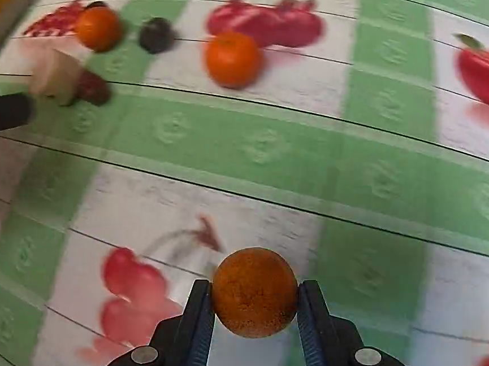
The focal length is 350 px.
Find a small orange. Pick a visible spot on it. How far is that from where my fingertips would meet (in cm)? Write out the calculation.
Where the fingertips would meet: pixel (254, 295), depth: about 12.9 cm
Small orange: pixel (233, 59), depth: about 18.6 cm
Ahead = object depth - fingertip depth = 18.6 - 12.9 = 5.7 cm
Right of the fingertips: about -1.1 cm
Down from the fingertips: about -11.7 cm
Distance = sqrt(ahead^2 + right^2 + down^2) = sqrt(5.7^2 + (-1.1)^2 + (-11.7)^2) = 13.1 cm
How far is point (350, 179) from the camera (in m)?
0.178
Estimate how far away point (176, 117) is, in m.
0.203
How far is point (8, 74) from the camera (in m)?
0.244
